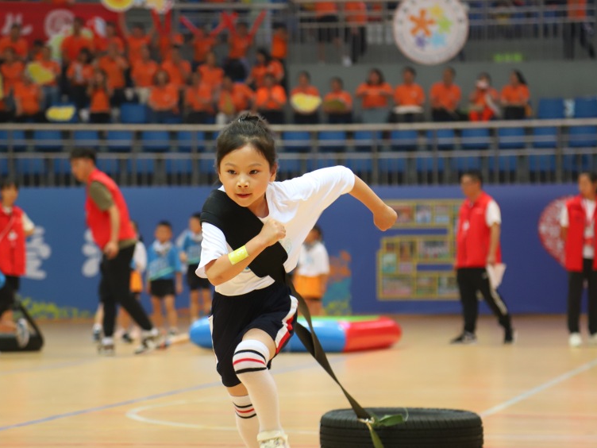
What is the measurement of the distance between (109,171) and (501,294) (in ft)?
22.9

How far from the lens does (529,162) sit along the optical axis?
1860 centimetres

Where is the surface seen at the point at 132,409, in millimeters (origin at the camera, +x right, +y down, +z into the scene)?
(-1155, 1294, 7569)

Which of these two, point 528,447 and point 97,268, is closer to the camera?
point 528,447

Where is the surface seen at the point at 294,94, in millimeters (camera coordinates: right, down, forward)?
(-80, -2360, 19790)

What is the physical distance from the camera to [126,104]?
19.8 metres

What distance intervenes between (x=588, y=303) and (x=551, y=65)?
8.96 meters

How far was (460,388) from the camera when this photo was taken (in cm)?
881

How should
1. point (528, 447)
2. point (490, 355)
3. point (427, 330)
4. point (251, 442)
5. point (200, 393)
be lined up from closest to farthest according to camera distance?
point (251, 442) < point (528, 447) < point (200, 393) < point (490, 355) < point (427, 330)

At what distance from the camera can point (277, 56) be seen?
851 inches

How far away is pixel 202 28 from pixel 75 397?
15050 millimetres

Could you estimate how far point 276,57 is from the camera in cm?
2161

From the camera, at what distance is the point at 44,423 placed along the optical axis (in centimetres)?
683

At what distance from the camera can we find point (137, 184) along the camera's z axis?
62.0 ft

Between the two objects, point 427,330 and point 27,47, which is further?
point 27,47

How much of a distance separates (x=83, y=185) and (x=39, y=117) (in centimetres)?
184

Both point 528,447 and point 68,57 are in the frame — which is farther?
point 68,57

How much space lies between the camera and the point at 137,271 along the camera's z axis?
603 inches

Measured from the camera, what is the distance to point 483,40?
22.3 meters

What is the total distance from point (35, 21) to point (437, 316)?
1017cm

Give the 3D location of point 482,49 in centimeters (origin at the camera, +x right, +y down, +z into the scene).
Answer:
(375, -355, 2227)

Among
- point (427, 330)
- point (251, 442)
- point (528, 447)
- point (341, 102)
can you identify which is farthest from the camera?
point (341, 102)

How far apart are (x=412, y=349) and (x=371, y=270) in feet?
17.5
